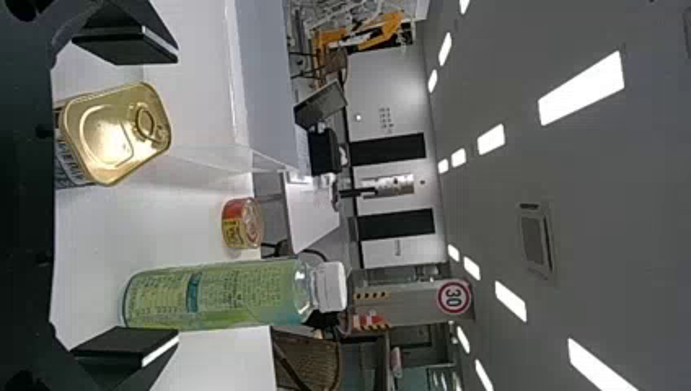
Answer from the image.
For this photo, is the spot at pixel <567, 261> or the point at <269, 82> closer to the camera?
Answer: The point at <269, 82>.
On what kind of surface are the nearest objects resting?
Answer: A white tabletop.
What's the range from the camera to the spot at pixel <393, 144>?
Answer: Approx. 20 feet.
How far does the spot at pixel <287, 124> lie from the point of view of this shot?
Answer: Approx. 2 feet.
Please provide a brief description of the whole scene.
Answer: The photograph is turned sideways and shows a large indoor room with several packaged items on a white surface in the foreground, including two cans and a bottle with a green label. Dark gripper parts are visible along the left edge. In the background there are desks, chairs, a round sign bearing the number 30, and a grey ceiling with bright rectangular lights.
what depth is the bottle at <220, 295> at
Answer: Approx. 1 foot.
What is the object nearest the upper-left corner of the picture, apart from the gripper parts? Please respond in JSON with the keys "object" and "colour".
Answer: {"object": "tin can with a pull ring", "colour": "gold"}
